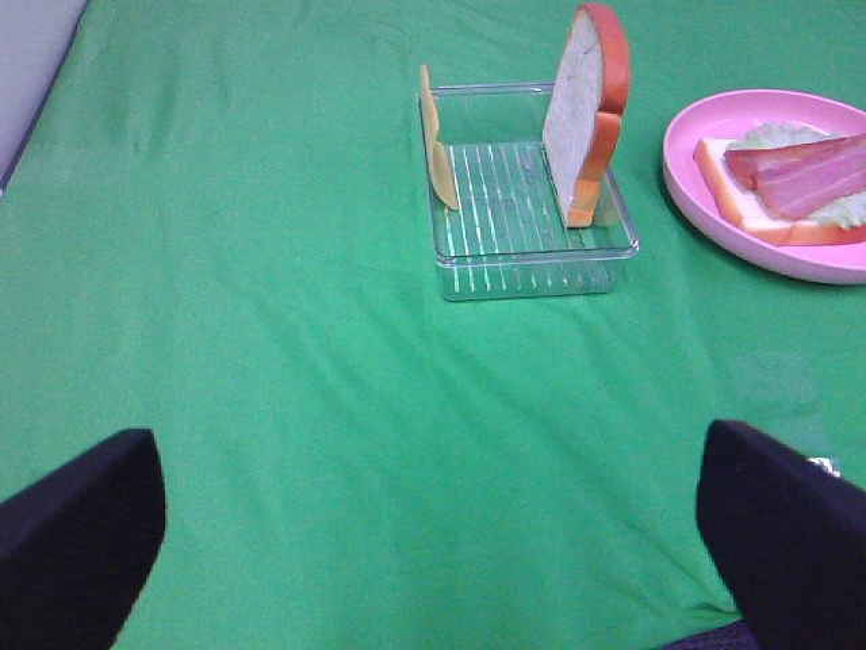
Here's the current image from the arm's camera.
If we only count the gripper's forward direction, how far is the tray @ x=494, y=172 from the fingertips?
Approx. 444 mm.
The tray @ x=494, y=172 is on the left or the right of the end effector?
Right, that's it.
